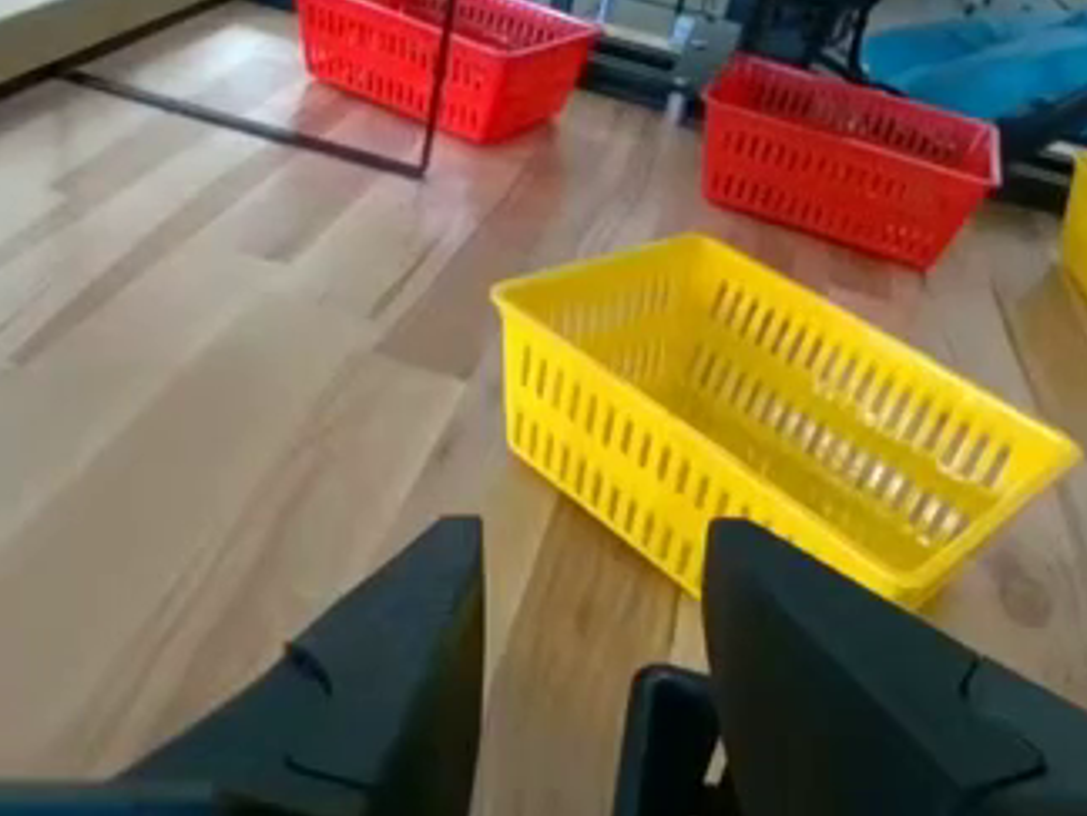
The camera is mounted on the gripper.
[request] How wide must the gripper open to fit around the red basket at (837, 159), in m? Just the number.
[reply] 0.139
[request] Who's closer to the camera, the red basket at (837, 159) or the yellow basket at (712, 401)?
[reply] yellow basket
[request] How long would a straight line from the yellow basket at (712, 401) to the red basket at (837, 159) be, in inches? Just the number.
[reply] 8.1
